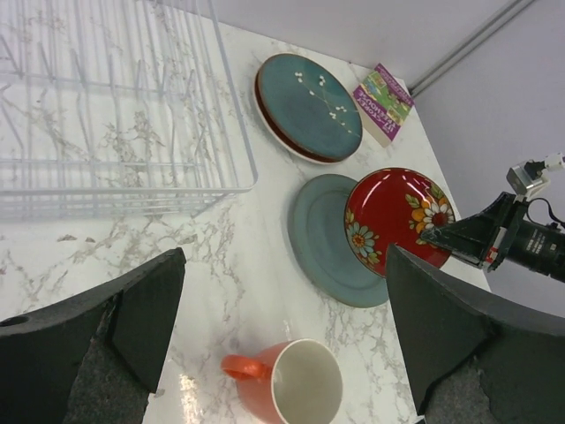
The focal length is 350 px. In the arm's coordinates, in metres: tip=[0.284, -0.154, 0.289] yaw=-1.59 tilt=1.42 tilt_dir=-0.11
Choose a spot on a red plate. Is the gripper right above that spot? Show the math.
Red plate: pixel (395, 202)
Where the gripper would land: (150, 346)
Error right in the picture ≈ 0.275 m
Error up in the picture ≈ 0.197 m
Picture right, in the arm's axes = (cos(yaw), sin(yaw)) = (cos(-1.59), sin(-1.59)) = (-0.019, -1.000)
Picture up, in the arm's axes = (-sin(yaw), cos(yaw)) = (1.000, -0.019)
Move = error right × picture right + error up × picture up = 0.275 × (-0.019, -1.000) + 0.197 × (1.000, -0.019) = (0.192, -0.279) m
New position = tip + move = (0.284, -0.154) + (0.192, -0.279) = (0.476, -0.433) m
Distance to move = √(0.192² + (-0.279)²) = 0.339 m
Lined up (within 0.02 m)? 0.339 ≥ 0.02, so no
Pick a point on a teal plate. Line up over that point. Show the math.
Teal plate: pixel (327, 258)
Where the gripper would land: (150, 346)
Error right in the picture ≈ 0.223 m
Error up in the picture ≈ 0.138 m
Picture right, in the arm's axes = (cos(yaw), sin(yaw)) = (cos(-1.59), sin(-1.59)) = (-0.019, -1.000)
Picture up, in the arm's axes = (-sin(yaw), cos(yaw)) = (1.000, -0.019)
Move = error right × picture right + error up × picture up = 0.223 × (-0.019, -1.000) + 0.138 × (1.000, -0.019) = (0.134, -0.226) m
New position = tip + move = (0.284, -0.154) + (0.134, -0.226) = (0.418, -0.380) m
Distance to move = √(0.134² + (-0.226)²) = 0.263 m
Lined up to begin with (within 0.02 m)? 0.263 ≥ 0.02, so no
